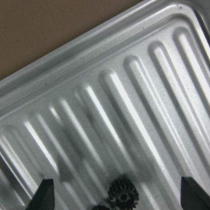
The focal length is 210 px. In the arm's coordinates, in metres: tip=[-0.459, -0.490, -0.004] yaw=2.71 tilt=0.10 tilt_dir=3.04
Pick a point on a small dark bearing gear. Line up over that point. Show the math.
Small dark bearing gear: pixel (123, 196)
Spot straight below the gripper: (116, 182)
Error right in the image ≈ 0.006 m
Error up in the image ≈ -0.010 m
Image right, in the arm's axes = (cos(yaw), sin(yaw)) = (cos(2.71), sin(2.71)) = (-0.908, 0.418)
Image up, in the arm's axes = (-sin(yaw), cos(yaw)) = (-0.418, -0.908)
Move = error right × image right + error up × image up = 0.006 × (-0.908, 0.418) + (-0.010) × (-0.418, -0.908) = (-0.001, 0.012) m
Goal = tip + move = (-0.459, -0.490) + (-0.001, 0.012) = (-0.460, -0.478) m
Distance to move = √((-0.001)² + 0.012²) = 0.012 m
Lined up before the move (within 0.02 m)? 0.012 < 0.02, so yes
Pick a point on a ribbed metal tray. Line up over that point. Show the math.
Ribbed metal tray: pixel (45, 67)
Spot straight below the gripper: (116, 182)
Error right in the image ≈ -0.047 m
Error up in the image ≈ 0.088 m
Image right, in the arm's axes = (cos(yaw), sin(yaw)) = (cos(2.71), sin(2.71)) = (-0.908, 0.418)
Image up, in the arm's axes = (-sin(yaw), cos(yaw)) = (-0.418, -0.908)
Move = error right × image right + error up × image up = -0.047 × (-0.908, 0.418) + 0.088 × (-0.418, -0.908) = (0.006, -0.100) m
Goal = tip + move = (-0.459, -0.490) + (0.006, -0.100) = (-0.453, -0.590) m
Distance to move = √(0.006² + (-0.100)²) = 0.100 m
Lined up before the move (within 0.02 m)? 0.100 ≥ 0.02, so no
